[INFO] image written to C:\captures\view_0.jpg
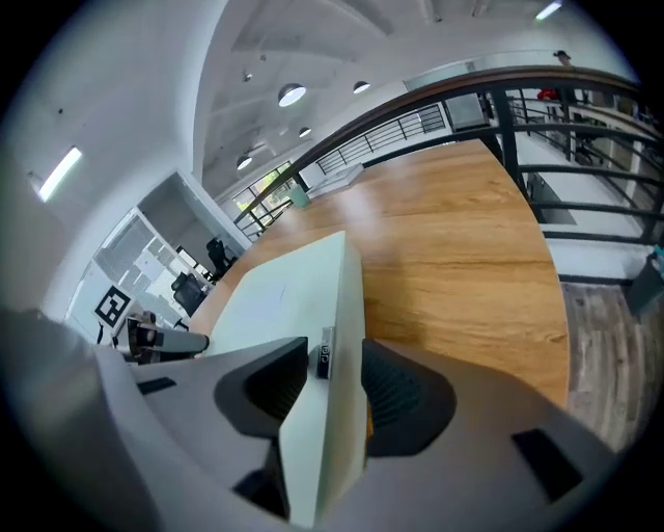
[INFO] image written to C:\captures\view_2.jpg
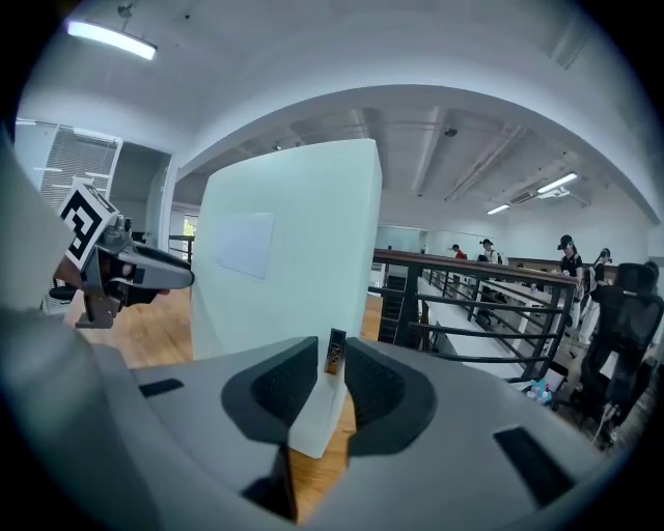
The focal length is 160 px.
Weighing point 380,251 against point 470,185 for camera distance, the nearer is point 380,251.
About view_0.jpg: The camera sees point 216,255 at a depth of 2735 mm.
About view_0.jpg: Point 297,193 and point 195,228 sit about 5311 mm from each other.
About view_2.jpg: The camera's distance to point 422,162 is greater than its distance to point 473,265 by 2866 mm.
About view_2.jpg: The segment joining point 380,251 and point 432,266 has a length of 296 mm.
